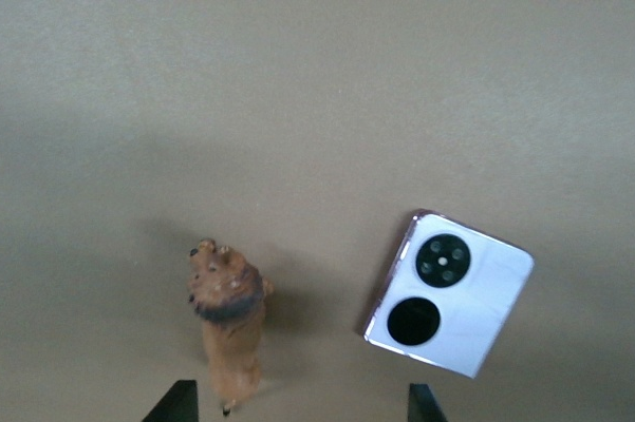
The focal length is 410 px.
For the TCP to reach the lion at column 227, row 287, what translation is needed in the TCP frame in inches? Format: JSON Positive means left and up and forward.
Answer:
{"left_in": 1.3, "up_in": 1.9, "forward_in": 0.6}
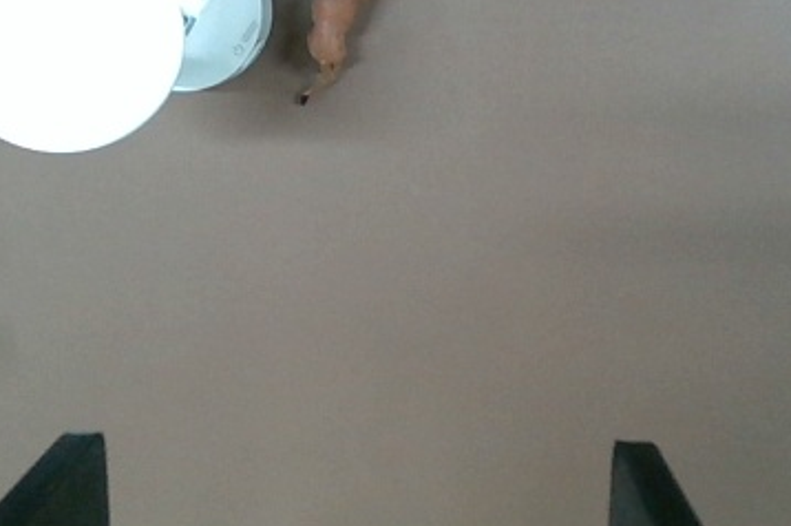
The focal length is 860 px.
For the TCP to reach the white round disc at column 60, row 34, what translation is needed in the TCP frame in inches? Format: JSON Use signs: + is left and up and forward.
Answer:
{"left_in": 6.4, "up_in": 4.1, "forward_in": 10.3}
